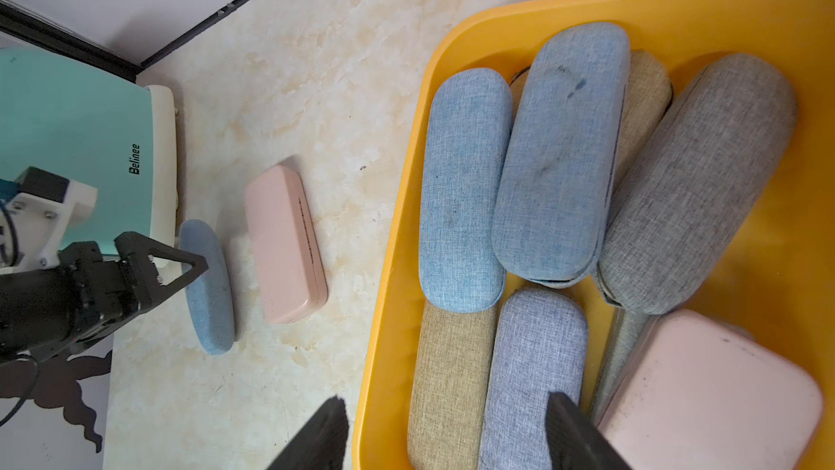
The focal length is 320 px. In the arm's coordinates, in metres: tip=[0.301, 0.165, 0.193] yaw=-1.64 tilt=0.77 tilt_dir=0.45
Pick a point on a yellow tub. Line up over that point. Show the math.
Yellow tub: pixel (801, 277)
Spot straight below the gripper: (539, 352)
Error right in the picture ≈ 0.140 m
Error up in the picture ≈ 0.044 m
Picture right, in the arm's axes = (cos(yaw), sin(yaw)) = (cos(-1.64), sin(-1.64)) = (-0.069, -0.998)
Picture up, in the arm's axes = (-sin(yaw), cos(yaw)) = (0.998, -0.069)
Move = error right · picture right + error up · picture up = 0.140 · (-0.069, -0.998) + 0.044 · (0.998, -0.069) = (0.034, -0.143) m
Target = tip + move = (0.301, 0.165) + (0.034, -0.143) = (0.335, 0.022) m
Distance to move = √(0.034² + (-0.143)²) = 0.147 m
Already lined up (within 0.02 m)? 0.147 ≥ 0.02, so no
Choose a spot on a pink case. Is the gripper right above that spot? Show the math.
Pink case: pixel (284, 244)
Spot straight below the gripper: (539, 352)
Error right in the picture ≈ -0.271 m
Error up in the picture ≈ 0.087 m
Picture right, in the arm's axes = (cos(yaw), sin(yaw)) = (cos(-1.64), sin(-1.64)) = (-0.069, -0.998)
Picture up, in the arm's axes = (-sin(yaw), cos(yaw)) = (0.998, -0.069)
Move = error right · picture right + error up · picture up = -0.271 · (-0.069, -0.998) + 0.087 · (0.998, -0.069) = (0.106, 0.264) m
Target = tip + move = (0.301, 0.165) + (0.106, 0.264) = (0.407, 0.429) m
Distance to move = √(0.106² + 0.264²) = 0.284 m
Lined up (within 0.02 m)? 0.284 ≥ 0.02, so no
